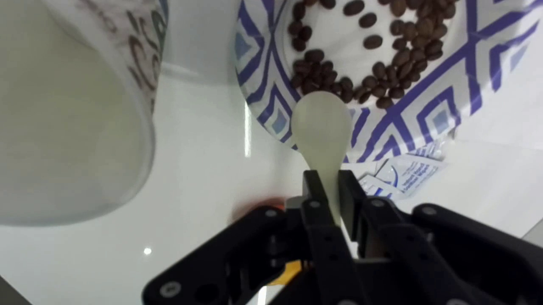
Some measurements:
[request] Range to the purple-and-white bowl located at (260, 63)?
[reply] The purple-and-white bowl located at (260, 63) sits about 193 mm away.
[request] Range to the pale spoon located at (321, 123)?
[reply] The pale spoon located at (321, 123) sits about 181 mm away.
[request] Range to the spot at (440, 164)?
[reply] The spot at (440, 164) sits about 279 mm away.
[request] Range to the spot at (274, 97)?
[reply] The spot at (274, 97) sits about 204 mm away.
[request] Range to the spot at (397, 19)?
[reply] The spot at (397, 19) sits about 185 mm away.
